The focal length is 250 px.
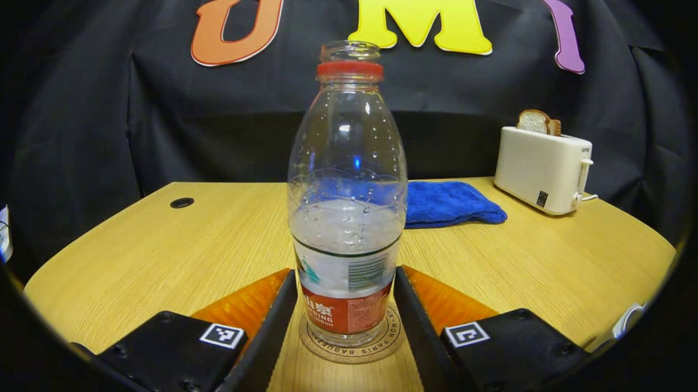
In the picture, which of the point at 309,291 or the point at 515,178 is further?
the point at 515,178

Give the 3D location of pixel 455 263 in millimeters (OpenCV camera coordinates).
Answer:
(119, 89, 243)

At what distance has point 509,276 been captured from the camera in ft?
0.675

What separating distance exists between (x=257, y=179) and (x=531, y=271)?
0.570 metres

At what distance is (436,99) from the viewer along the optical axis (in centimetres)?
47.3

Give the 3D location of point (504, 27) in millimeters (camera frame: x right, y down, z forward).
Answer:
(434, -512, 391)

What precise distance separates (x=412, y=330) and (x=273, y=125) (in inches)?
20.12

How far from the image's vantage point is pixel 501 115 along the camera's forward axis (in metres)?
0.495

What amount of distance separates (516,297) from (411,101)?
464mm

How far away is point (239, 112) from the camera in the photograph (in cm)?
47.8

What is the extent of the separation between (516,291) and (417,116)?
0.437 m

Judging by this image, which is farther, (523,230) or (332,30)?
(332,30)

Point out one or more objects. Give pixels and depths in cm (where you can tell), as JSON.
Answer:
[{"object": "coaster", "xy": [352, 355], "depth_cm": 13.2}, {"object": "water bottle", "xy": [346, 201]}]

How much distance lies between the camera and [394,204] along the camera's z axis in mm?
102

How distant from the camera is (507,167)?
16.43 inches

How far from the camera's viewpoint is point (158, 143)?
50.9 centimetres

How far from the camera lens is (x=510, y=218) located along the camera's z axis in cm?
33.2
